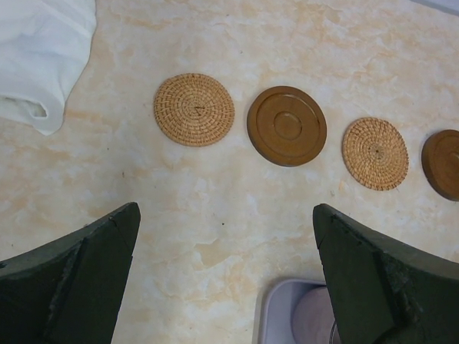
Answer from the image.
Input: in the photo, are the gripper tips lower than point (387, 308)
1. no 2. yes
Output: 1
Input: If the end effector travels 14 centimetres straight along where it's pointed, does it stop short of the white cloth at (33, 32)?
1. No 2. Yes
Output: 2
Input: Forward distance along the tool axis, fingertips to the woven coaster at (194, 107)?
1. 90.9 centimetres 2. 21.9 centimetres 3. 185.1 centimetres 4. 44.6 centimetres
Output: 2
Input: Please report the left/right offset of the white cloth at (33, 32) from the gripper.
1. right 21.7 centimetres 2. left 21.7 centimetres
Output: 2
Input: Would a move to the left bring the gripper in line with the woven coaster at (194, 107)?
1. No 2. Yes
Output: 2
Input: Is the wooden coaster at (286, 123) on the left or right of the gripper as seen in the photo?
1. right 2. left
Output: 1
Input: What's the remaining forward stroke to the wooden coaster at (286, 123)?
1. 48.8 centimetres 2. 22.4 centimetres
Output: 2
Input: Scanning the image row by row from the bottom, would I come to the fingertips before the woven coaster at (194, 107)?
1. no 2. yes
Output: 2
